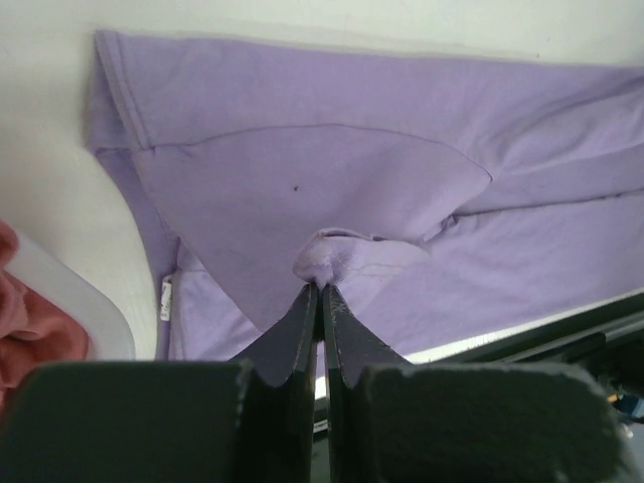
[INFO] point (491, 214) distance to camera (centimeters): 33.9
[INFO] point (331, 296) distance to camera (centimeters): 12.5
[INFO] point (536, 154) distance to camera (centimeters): 33.8
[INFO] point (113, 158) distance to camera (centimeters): 23.1
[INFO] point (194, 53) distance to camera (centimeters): 23.4
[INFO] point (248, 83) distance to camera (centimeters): 25.0
